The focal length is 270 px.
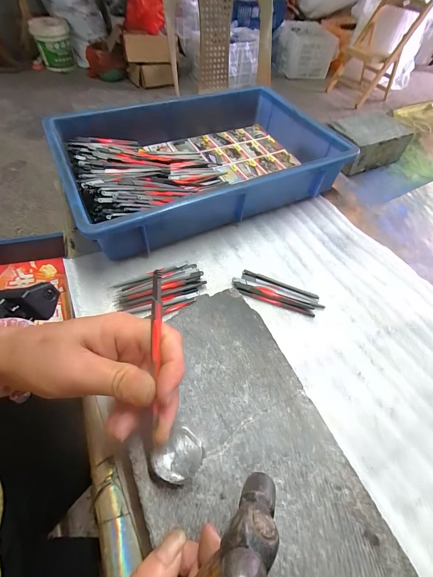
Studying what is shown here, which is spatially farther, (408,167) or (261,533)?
(408,167)

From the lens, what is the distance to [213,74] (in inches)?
62.20

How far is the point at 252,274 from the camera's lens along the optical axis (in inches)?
14.71

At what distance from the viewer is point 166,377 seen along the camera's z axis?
174mm

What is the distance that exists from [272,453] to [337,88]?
2824mm

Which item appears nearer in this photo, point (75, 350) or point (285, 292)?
point (75, 350)

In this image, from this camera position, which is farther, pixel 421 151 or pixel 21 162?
pixel 21 162

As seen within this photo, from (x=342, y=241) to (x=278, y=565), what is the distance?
38.7cm

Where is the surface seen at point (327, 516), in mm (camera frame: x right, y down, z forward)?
(78, 160, 192)

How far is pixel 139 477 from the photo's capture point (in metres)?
0.20

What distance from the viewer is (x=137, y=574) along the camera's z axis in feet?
0.47

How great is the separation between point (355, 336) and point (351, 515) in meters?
0.19

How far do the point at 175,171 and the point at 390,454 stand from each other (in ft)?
1.55

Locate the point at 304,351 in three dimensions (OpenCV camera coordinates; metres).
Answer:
(0.101, 0.073, 0.317)

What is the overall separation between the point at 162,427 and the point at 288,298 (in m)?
0.23

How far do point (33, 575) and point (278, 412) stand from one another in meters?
0.49

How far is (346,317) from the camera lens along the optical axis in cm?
34.8

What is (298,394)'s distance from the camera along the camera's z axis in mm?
238

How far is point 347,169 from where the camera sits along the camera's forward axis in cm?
52.5

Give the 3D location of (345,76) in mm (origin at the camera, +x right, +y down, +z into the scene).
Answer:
(1017, -1667, 2158)

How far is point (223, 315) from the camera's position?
10.92 inches

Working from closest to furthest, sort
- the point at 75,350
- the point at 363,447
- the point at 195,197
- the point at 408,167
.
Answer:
the point at 75,350 → the point at 363,447 → the point at 195,197 → the point at 408,167

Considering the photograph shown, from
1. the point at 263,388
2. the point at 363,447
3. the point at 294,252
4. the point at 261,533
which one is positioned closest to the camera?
the point at 261,533
